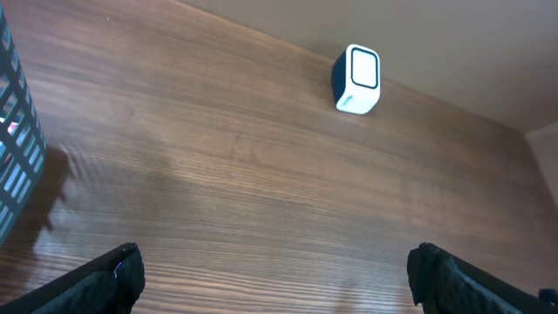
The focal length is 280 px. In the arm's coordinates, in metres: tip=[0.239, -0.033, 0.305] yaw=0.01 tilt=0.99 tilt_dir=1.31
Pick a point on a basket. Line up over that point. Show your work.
Basket: at (13, 166)
Going straight down, the gripper lands at: (183, 292)
Offset right in the picture ≈ -0.177 m
Offset up in the picture ≈ 0.098 m
Picture right, in the arm's axes = (cos(yaw), sin(yaw)) = (cos(0.01), sin(0.01)) = (1.000, 0.010)
Picture up, in the arm's axes = (-sin(yaw), cos(yaw)) = (-0.010, 1.000)
Move = offset right × picture right + offset up × picture up = -0.177 × (1.000, 0.010) + 0.098 × (-0.010, 1.000) = (-0.178, 0.096) m
New position = tip + move = (0.239, -0.033) + (-0.178, 0.096) = (0.061, 0.063) m
Length of the move = √((-0.178)² + 0.096²) = 0.202 m
Lined up to begin with (within 0.02 m)? 0.202 ≥ 0.02, so no
